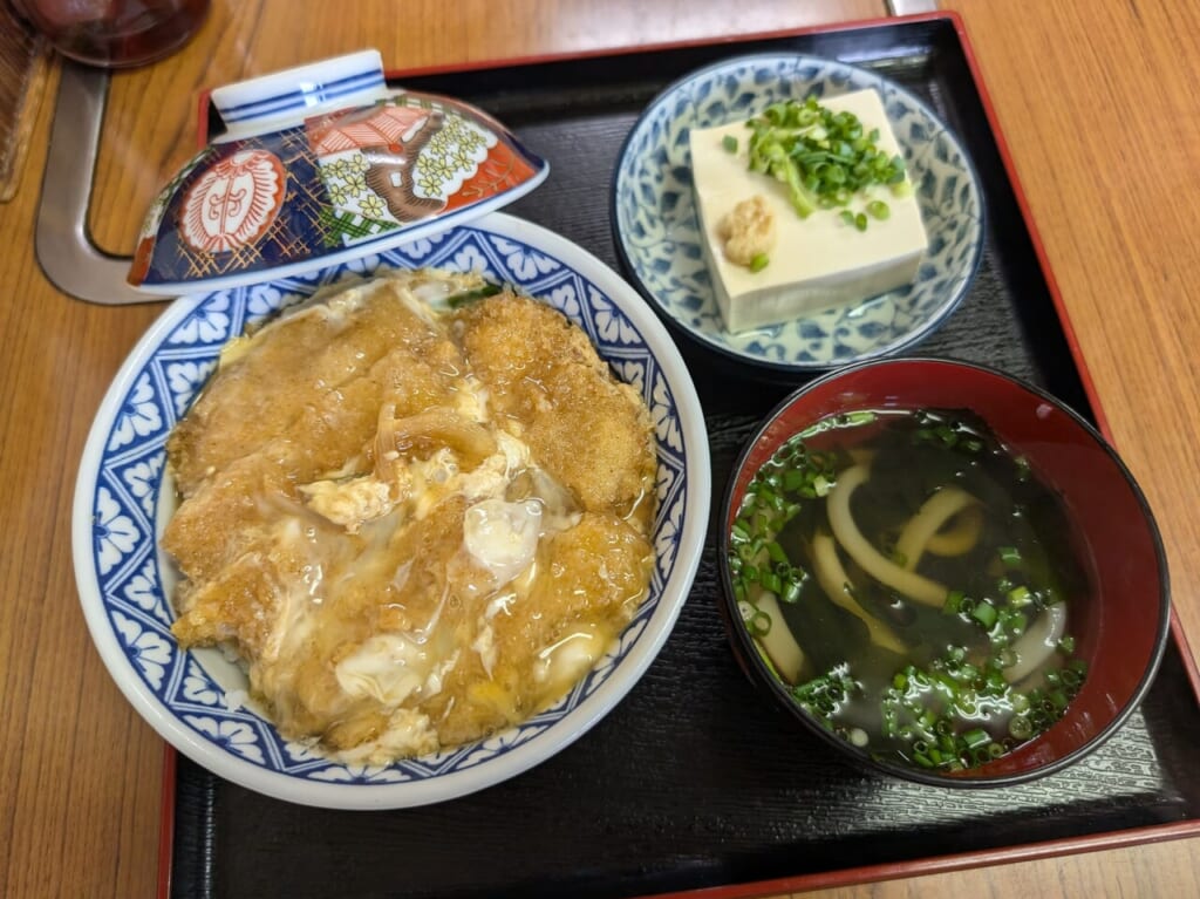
(1) Kindly provide the distance between the block of chilled tofu at (x=798, y=242) and the blue and white patterned bowl at (x=208, y=675). Write numbers in words.
Solution: twenty-one centimetres
(2) Jaw opening for the block of chilled tofu? Write numbers in words.
Solution: seven centimetres
(3) Can you estimate how wide the soup bowl at (x=1086, y=509) actually is? Write numbers in words.
Solution: eleven centimetres
(4) How wide does the blue and white patterned bowl at (x=208, y=675) measure? Write numbers in words.
Solution: sixteen centimetres
(5) Which lies at a shorter distance from the camera: the decorative bowl lid or the block of chilled tofu?
Solution: the decorative bowl lid
(6) Between the soup bowl at (x=1086, y=509) and the decorative bowl lid at (x=322, y=177), what's the distance? Write numbers in words.
Solution: twenty-one centimetres
